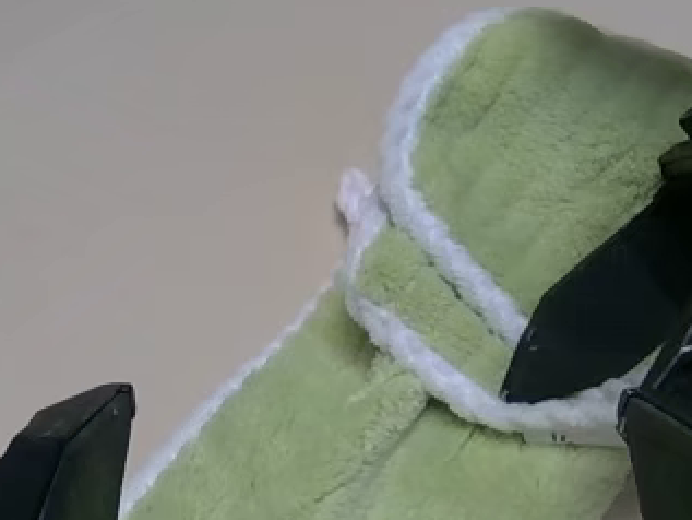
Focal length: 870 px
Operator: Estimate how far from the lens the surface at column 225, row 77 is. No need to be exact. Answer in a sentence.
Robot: As far as I can tell, the surface at column 225, row 77 is 41 centimetres from the camera.
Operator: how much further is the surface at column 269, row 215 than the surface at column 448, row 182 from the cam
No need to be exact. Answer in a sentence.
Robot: Relative to the camera, the surface at column 269, row 215 is deeper than the surface at column 448, row 182 by 7 centimetres.
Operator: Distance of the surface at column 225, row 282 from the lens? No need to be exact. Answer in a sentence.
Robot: The range from the camera to the surface at column 225, row 282 is 30 centimetres.
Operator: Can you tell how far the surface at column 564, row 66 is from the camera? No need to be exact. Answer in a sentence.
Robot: The surface at column 564, row 66 sits 26 centimetres from the camera.
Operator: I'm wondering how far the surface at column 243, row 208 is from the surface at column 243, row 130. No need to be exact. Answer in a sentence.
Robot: As the crow flies, the surface at column 243, row 130 to the surface at column 243, row 208 is 5 centimetres.
